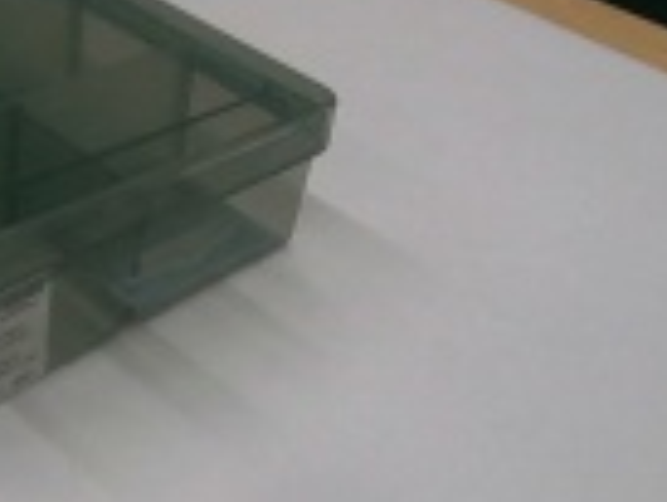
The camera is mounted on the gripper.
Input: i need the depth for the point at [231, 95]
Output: The depth is 28.2 cm.
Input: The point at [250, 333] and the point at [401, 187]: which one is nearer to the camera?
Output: It's the point at [250, 333].
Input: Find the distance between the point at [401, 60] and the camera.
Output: 40.4 cm or so.
